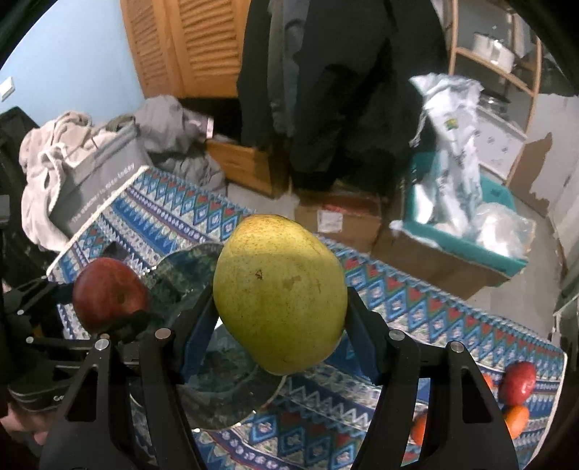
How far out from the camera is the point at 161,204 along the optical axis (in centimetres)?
42.1

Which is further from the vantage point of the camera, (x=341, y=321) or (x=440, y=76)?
(x=440, y=76)

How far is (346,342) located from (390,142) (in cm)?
43.7

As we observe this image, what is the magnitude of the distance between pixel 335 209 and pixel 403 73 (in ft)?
1.452

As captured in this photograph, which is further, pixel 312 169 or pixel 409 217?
pixel 312 169

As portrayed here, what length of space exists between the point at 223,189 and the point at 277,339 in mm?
930

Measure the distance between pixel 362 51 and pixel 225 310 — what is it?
1.521 feet

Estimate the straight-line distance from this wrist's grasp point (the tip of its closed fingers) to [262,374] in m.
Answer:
0.148

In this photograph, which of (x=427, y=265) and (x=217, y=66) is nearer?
(x=427, y=265)

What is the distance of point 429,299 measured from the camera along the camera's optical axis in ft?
0.795

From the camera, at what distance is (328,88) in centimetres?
35.4

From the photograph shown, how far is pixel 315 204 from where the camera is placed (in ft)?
2.349

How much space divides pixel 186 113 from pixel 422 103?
0.868m

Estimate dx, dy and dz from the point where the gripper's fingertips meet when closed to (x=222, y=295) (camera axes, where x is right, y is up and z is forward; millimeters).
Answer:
(-26, 10, -38)

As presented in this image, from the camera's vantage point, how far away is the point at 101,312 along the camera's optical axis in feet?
0.381

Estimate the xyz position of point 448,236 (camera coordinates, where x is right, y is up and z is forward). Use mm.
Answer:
(322, -6, 338)

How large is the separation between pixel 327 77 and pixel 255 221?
38.1cm

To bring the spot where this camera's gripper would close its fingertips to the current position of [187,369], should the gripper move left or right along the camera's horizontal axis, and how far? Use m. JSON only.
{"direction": "left", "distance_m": 0.033}

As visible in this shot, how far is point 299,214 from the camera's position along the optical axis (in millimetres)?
679

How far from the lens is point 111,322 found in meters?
0.117

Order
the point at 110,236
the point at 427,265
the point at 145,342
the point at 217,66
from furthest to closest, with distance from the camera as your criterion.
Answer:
the point at 217,66 → the point at 427,265 → the point at 110,236 → the point at 145,342

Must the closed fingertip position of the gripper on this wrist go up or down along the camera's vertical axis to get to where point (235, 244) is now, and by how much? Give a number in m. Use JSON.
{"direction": "up", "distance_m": 0.032}

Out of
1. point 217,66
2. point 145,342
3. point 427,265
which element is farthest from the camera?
point 217,66

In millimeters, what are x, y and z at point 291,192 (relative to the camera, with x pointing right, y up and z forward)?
(49, 174, 925)

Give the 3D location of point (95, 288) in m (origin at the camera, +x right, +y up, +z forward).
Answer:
(-0.137, -0.040, 0.120)

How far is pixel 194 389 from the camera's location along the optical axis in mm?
218

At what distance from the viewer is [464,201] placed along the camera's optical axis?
359mm
